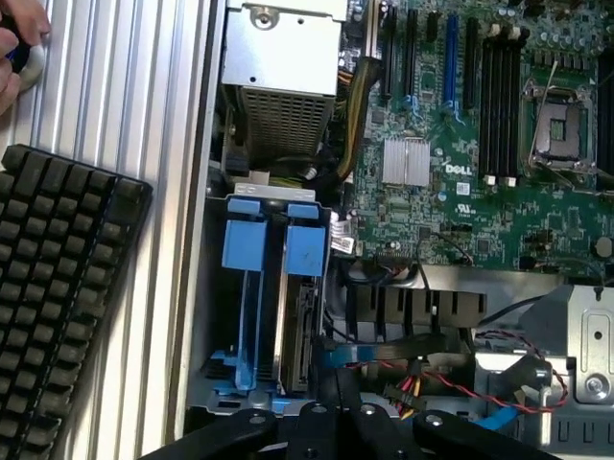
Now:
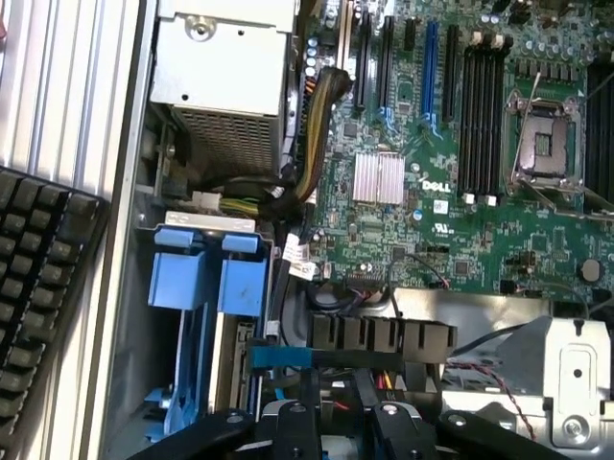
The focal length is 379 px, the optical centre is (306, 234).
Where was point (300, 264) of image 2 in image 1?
[340, 239]
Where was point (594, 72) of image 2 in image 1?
[605, 61]
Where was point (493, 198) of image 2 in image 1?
[513, 180]
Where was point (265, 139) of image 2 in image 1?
[315, 120]
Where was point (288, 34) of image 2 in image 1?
[342, 23]
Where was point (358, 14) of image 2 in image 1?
[383, 8]
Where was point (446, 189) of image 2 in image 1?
[468, 172]
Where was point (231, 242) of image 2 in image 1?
[295, 210]
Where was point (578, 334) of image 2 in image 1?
[598, 300]
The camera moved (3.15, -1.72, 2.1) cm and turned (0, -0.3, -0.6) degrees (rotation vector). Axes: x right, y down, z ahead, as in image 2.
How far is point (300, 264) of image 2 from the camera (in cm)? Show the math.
In image 1: (340, 239)
Lens distortion: small
Corrected for the turn = (340, 239) rotated by (0, 0.3, 0.6) degrees = (342, 239)
Parallax in x = 342 - 300 = 42 px
Pixels from centre = 342 - 306 = 36 px
Depth = (focal length × move right - pixels from centre × move ahead) / parallax = (379 × 3.15 - 36 × 2.1) / 42 = (1193.85 - 75.6) / 42 = 1118.25 / 42 = 26.6 cm
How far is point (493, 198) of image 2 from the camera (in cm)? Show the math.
In image 1: (513, 180)
Lens distortion: small
Corrected for the turn = (513, 180) rotated by (0, 0.3, 0.6) degrees = (516, 182)
Parallax in x = 516 - 493 = 23 px
Pixels from centre = 516 - 306 = 210 px
Depth = (focal length × move right - pixels from centre × move ahead) / parallax = (379 × 3.15 - 210 × 2.1) / 23 = (1193.85 - 441) / 23 = 752.85 / 23 = 32.7 cm
